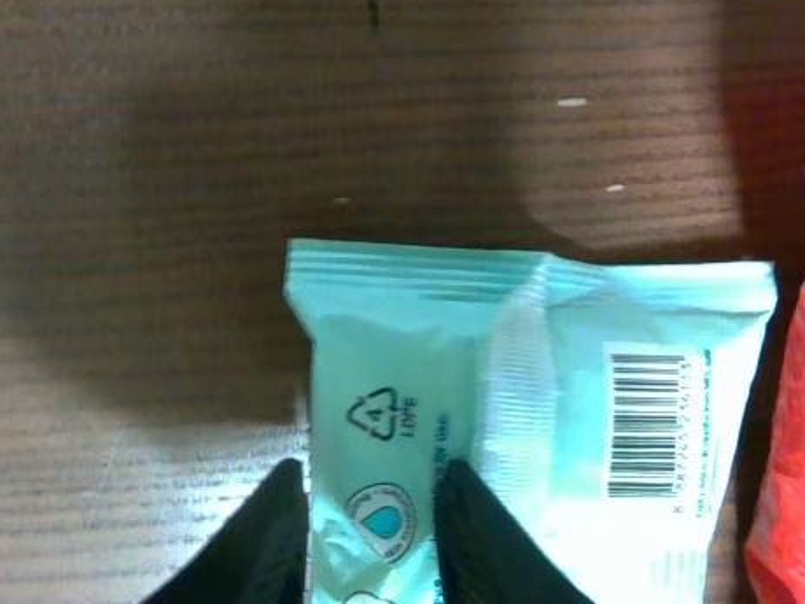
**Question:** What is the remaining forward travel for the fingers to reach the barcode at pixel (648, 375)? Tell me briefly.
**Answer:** Close to 1.3 cm.

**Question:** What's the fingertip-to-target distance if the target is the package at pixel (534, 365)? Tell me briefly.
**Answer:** My estimate: 3.7 cm.

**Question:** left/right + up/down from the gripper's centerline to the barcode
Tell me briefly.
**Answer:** Just 5.1 cm right and 1.4 cm up.

